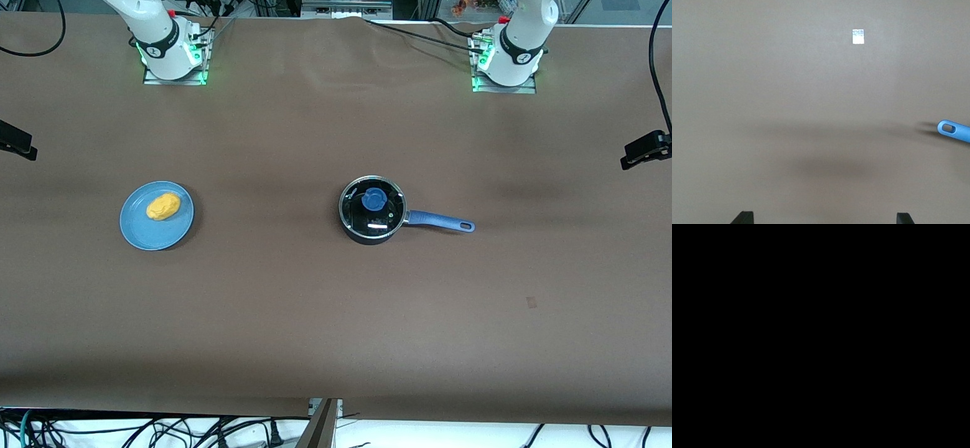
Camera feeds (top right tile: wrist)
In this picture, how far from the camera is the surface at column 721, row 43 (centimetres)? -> 56 centimetres.
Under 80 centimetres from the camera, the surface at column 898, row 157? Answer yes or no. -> Yes.
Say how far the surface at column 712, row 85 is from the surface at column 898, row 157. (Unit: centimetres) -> 46 centimetres.
